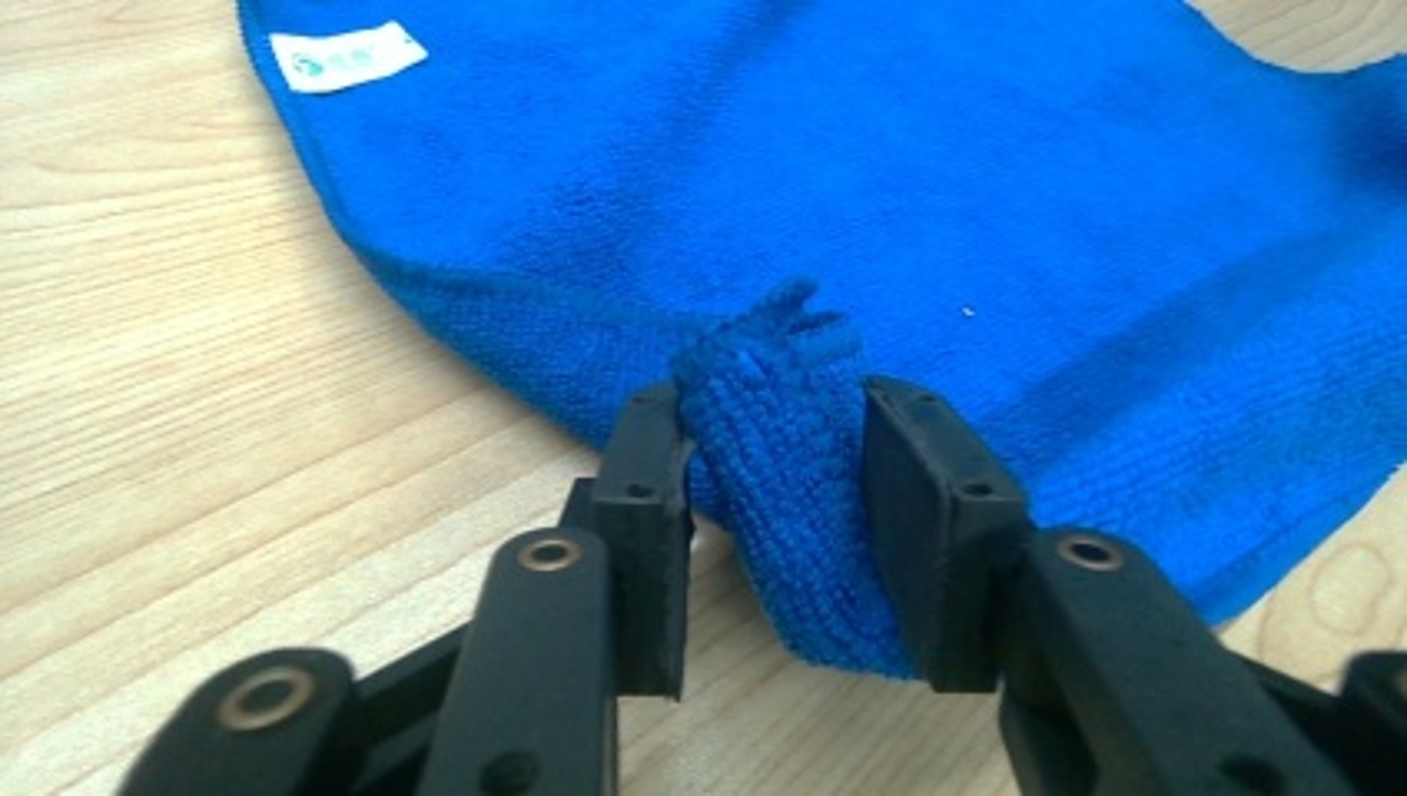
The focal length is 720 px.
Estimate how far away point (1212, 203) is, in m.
0.200
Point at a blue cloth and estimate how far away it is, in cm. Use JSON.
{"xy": [1083, 210], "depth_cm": 19.1}
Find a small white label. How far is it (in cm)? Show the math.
Location: (333, 61)
Endpoints: (279, 65), (421, 50)
Size in pixels = √((421 - 279)² + (65 - 50)²) = 143 px
True size ≈ 3.4 cm
Depth = focal length · true size / size in pixels = 720 · 3.4 / 143 = 17.1 cm
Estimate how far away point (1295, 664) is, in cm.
13.1
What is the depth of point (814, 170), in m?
0.187
